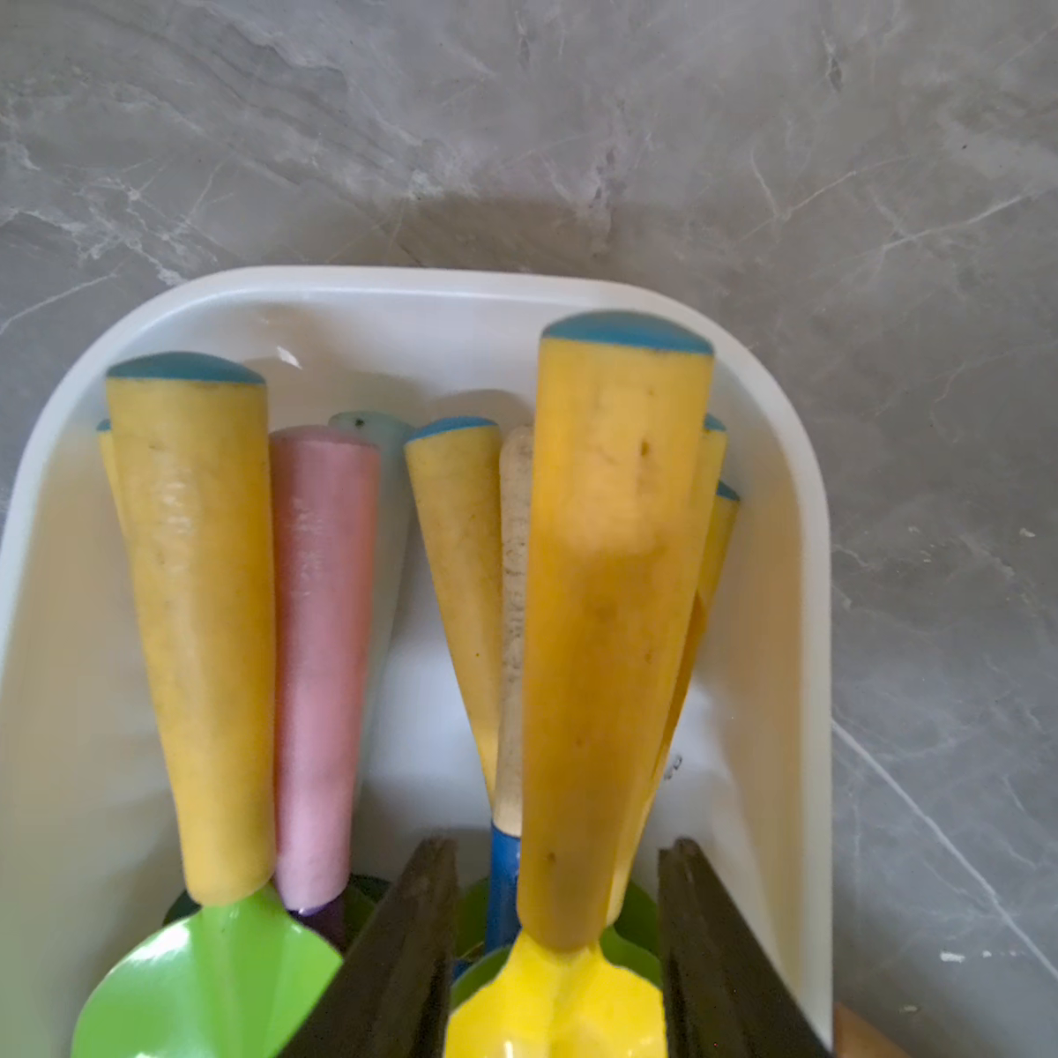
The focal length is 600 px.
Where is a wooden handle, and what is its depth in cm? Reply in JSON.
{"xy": [190, 416], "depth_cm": 10.3}
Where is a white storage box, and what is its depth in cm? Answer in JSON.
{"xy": [55, 879], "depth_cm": 13.1}
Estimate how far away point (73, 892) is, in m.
0.135
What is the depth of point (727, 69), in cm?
20.6
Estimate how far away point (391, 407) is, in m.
0.160
